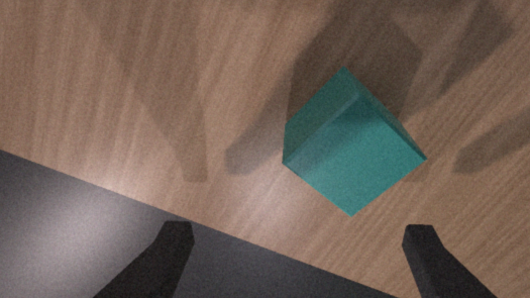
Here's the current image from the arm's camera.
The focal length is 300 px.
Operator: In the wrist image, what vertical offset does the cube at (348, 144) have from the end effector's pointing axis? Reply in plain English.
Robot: The cube at (348, 144) is 0.038 m up.
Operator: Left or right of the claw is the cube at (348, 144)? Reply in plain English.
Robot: Right for the cube at (348, 144).
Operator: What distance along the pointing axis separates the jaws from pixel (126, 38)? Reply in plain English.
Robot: 0.017 m or so.
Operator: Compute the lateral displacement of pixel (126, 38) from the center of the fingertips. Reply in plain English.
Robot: Looks like 0.050 m to the left.
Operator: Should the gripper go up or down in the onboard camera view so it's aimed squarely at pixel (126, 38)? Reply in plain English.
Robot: Go up.
